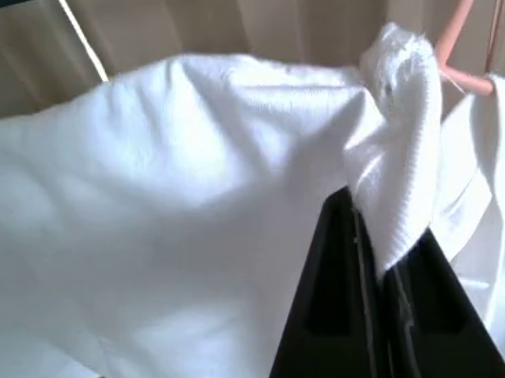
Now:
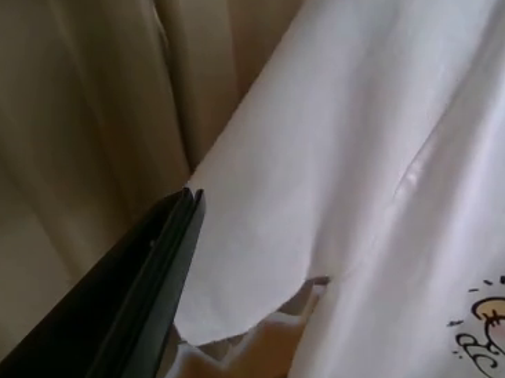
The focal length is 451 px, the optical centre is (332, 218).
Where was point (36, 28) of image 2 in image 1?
[0, 87]
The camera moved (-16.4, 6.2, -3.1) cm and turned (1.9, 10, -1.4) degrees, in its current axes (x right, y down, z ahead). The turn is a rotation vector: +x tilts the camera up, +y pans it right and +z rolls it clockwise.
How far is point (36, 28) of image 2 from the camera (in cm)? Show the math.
Match in image 1: (0, 87)
Lens distortion: small
With the camera's turn undone = (0, 87) rotated by (-1.9, -10, 1.4) degrees = (-132, 73)
Shift in x = -132 - 36 = -168 px
Pixels from centre = -132 - 332 = -464 px
Depth = (focal length × move right - pixels from centre × move ahead) / shift = (451 × (-16.4) - (-464) × (-3.1)) / (-168) = (-7396.4 - 1438.4) / (-168) = -8834.8 / (-168) = 52.6 cm
